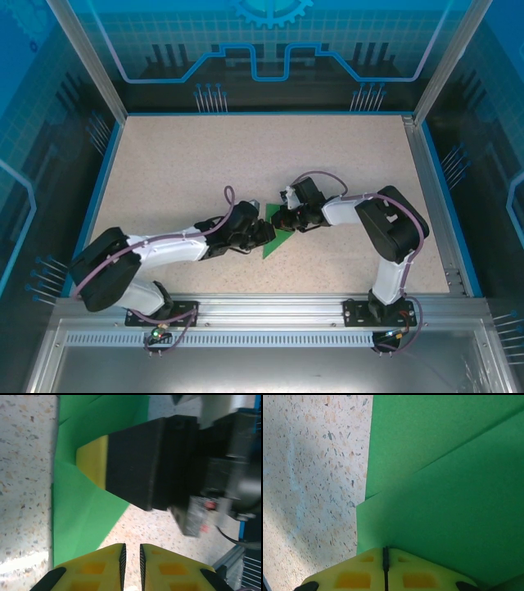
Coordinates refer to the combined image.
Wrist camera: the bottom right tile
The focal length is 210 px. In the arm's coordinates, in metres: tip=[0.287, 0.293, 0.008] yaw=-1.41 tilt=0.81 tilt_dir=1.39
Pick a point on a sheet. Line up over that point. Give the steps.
Sheet: pixel (452, 456)
Where the gripper would land: (389, 557)
Error right in the picture ~ 0.029 m
Error up in the picture ~ 0.047 m
Picture right, in the arm's axes = (cos(yaw), sin(yaw)) = (cos(-1.41), sin(-1.41)) = (0.160, -0.987)
Picture up, in the arm's axes = (-sin(yaw), cos(yaw)) = (0.987, 0.160)
Move = error right * picture right + error up * picture up = 0.029 * (0.160, -0.987) + 0.047 * (0.987, 0.160) = (0.051, -0.021) m
Goal = tip + move = (0.287, 0.293) + (0.051, -0.021) = (0.338, 0.272) m
Length of the move = sqrt(0.051**2 + (-0.021)**2) = 0.055 m
Lined up to begin with (within 0.02 m)? 0.055 >= 0.02, so no
